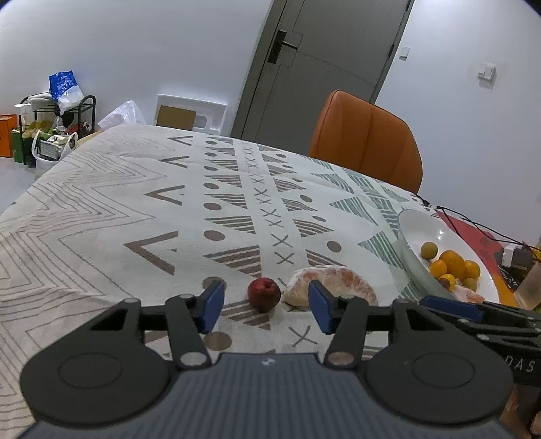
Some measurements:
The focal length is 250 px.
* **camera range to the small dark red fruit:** 17.5 cm
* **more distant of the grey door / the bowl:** the grey door
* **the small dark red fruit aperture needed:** 2.4 cm
